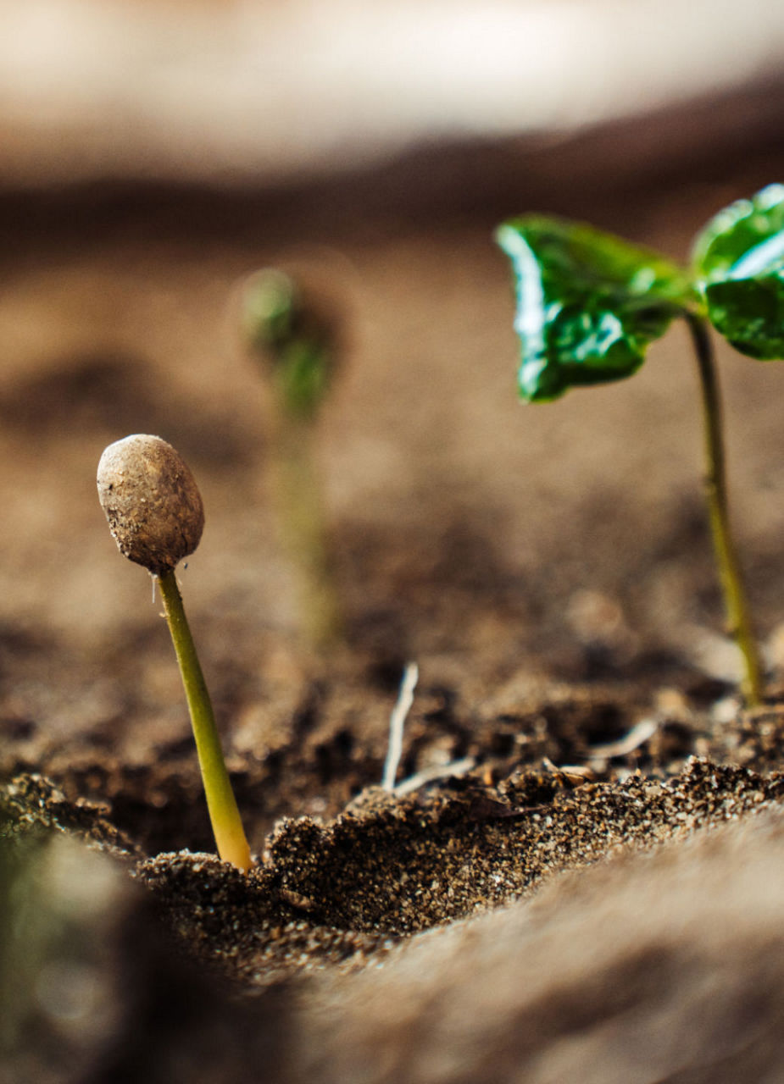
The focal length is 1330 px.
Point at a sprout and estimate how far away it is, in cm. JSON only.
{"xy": [159, 544], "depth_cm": 13.1}
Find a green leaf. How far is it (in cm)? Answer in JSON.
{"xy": [585, 304], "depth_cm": 14.4}
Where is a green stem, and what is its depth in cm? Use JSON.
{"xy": [722, 514], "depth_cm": 15.4}
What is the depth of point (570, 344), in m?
0.142
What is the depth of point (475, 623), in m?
0.226
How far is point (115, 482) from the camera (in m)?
0.130
